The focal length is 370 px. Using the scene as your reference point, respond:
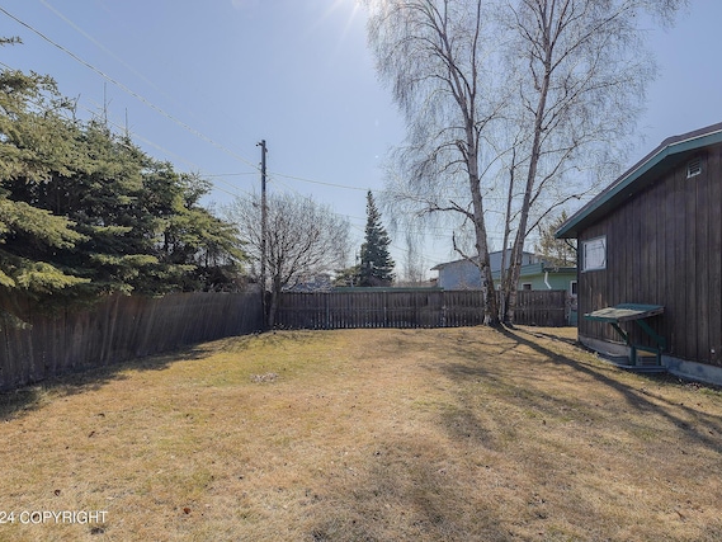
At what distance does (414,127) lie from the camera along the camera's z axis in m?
13.7

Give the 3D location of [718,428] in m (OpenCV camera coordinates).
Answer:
(3.75, 1.65, 3.77)

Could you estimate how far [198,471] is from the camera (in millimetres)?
2981

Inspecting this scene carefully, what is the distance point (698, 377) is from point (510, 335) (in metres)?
5.46

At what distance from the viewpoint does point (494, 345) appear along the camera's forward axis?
31.2ft

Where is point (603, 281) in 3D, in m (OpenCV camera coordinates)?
(5.77, 0.24, 8.66)

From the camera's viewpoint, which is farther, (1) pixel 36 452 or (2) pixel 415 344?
(2) pixel 415 344

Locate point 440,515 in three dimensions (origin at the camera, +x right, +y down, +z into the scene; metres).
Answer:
(0.51, 1.54, 2.33)

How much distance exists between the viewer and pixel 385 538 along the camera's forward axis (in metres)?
2.14

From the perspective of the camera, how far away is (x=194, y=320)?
10267 mm

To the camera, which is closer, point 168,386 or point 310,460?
point 310,460

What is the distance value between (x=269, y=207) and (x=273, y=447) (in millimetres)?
11515

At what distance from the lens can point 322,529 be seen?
222cm

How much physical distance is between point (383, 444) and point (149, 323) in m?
7.18

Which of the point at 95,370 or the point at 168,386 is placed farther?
the point at 95,370

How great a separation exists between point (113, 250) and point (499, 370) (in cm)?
739

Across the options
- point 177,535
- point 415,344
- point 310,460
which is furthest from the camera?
point 415,344

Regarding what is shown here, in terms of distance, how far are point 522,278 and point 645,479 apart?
18635 millimetres

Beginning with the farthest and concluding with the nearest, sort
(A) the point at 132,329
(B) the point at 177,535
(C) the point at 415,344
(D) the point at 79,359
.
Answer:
(C) the point at 415,344 > (A) the point at 132,329 > (D) the point at 79,359 > (B) the point at 177,535

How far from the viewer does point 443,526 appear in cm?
223

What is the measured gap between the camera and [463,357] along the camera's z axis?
312 inches

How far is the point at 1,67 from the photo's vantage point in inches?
201

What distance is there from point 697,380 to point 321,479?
6.38 meters
